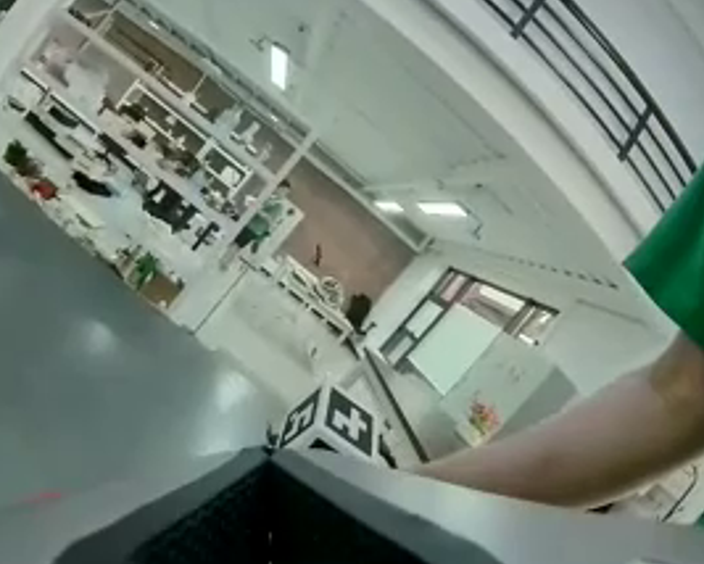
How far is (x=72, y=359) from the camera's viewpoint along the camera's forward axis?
141.5 centimetres

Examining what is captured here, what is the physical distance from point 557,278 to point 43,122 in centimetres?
552.5

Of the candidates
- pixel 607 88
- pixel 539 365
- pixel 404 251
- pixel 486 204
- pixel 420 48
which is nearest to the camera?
pixel 420 48

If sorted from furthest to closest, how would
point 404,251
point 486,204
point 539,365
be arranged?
point 404,251, point 486,204, point 539,365

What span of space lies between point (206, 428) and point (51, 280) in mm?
1148

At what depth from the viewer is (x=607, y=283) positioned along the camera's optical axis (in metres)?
4.036

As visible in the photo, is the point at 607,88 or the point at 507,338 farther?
the point at 507,338

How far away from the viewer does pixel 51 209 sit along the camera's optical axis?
244.7cm

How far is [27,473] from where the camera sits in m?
0.844

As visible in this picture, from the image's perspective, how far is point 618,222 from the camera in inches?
108.67

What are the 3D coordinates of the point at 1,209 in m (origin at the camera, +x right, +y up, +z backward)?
(-2.099, 0.438, -1.817)

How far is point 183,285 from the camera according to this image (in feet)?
8.349

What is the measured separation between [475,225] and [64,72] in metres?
4.283

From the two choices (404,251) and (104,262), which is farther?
(404,251)

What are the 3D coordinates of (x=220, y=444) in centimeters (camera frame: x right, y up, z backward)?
(-62.6, -81.3, -182.4)

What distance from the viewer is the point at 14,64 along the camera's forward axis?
1857mm

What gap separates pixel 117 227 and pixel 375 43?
8.500 feet

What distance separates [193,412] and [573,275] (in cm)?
441.0

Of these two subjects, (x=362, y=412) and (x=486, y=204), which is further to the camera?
(x=486, y=204)

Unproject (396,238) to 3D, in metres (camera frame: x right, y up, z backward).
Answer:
(0.779, 0.743, -6.925)

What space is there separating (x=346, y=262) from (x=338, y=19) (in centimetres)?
423.8

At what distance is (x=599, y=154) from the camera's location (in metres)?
2.579

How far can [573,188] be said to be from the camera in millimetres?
2615
